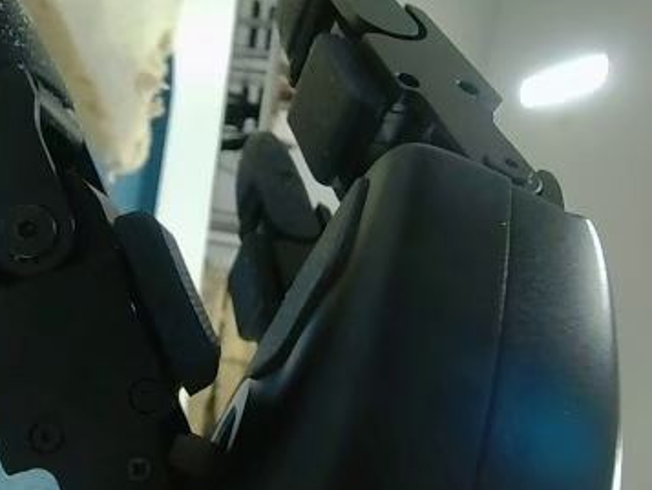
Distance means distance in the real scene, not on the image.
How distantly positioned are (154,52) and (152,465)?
0.464 ft

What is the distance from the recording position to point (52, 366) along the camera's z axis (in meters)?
0.06

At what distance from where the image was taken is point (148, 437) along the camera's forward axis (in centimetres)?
6.5

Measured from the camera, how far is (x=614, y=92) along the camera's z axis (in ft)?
11.48

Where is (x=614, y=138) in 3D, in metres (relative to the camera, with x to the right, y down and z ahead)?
(1.578, -0.589, 3.428)

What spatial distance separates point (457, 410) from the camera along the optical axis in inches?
2.24

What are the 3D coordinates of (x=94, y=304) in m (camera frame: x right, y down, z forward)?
(-0.029, 0.008, 0.066)

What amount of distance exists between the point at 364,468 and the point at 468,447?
0.035 feet

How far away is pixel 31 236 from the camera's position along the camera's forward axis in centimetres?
6.3

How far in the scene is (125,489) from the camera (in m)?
0.06

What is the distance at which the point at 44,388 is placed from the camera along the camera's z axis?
63mm

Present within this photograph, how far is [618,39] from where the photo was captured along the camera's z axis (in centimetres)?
355.3

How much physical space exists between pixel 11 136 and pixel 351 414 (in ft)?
0.17

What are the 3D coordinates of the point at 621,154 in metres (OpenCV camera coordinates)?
(1.585, -0.487, 3.360)

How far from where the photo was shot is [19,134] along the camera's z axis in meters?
0.06
